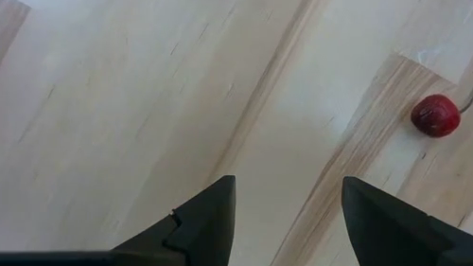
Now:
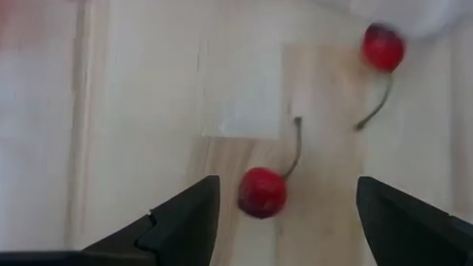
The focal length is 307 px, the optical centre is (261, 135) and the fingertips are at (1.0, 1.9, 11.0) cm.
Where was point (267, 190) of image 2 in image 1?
[443, 115]
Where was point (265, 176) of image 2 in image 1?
[447, 103]
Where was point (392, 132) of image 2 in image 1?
out of view
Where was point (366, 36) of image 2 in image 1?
out of view
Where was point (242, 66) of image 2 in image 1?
[457, 14]
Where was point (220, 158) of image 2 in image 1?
[407, 76]
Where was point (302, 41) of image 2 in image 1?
out of view
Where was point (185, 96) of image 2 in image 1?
[401, 16]
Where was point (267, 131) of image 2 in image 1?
[451, 74]
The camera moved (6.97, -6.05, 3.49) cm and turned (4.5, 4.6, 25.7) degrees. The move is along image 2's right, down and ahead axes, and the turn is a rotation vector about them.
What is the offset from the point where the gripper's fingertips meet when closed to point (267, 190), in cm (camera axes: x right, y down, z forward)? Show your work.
In image 1: (443, 115)
Lens distortion: small
Without the rotation = (443, 115) rotated by (-4.5, -4.6, -25.7) degrees = (390, 71)
Shift in x = 390 − 267 = 123 px
Pixels from centre = 390 − 261 = 129 px
Depth = (focal length × move right − pixels from centre × move ahead) / shift = (307 × 6.97 − 129 × 3.49) / 123 = (2139.79 − 450.21) / 123 = 1689.58 / 123 = 13.7 cm
Right of the camera = (x − centre x) × depth / focal length = (267 − 261) × 13.7 / 307 = 0.3 cm
Down from the camera = (y − centre y) × depth / focal length = (190 − 135) × 13.7 / 307 = 2.5 cm
From the fingertips = (right, down, depth) − fingertips = (0.3, 2.5, 13.7) − (1.0, 1.9, 11.0) = (-0.7, 0.6, 2.7) cm
Is that point where the fingertips would close? no
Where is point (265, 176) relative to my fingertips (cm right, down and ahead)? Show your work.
In image 1: (447, 103)
Lens distortion: small
Without the rotation = (447, 103) rotated by (-4.5, -4.6, -25.7) degrees = (388, 59)
Shift in x = 388 − 265 = 123 px
Pixels from centre = 388 − 261 = 127 px
Depth = (focal length × move right − pixels from centre × move ahead) / shift = (307 × 6.97 − 127 × 3.49) / 123 = (2139.79 − 443.23) / 123 = 1696.56 / 123 = 13.8 cm
Right of the camera = (x − centre x) × depth / focal length = (265 − 261) × 13.8 / 307 = 0.2 cm
Down from the camera = (y − centre y) × depth / focal length = (176 − 135) × 13.8 / 307 = 1.8 cm
From the fingertips = (right, down, depth) − fingertips = (0.2, 1.8, 13.8) − (1.0, 1.9, 11.0) = (-0.8, -0.1, 2.8) cm
Is that point where the fingertips would close? no
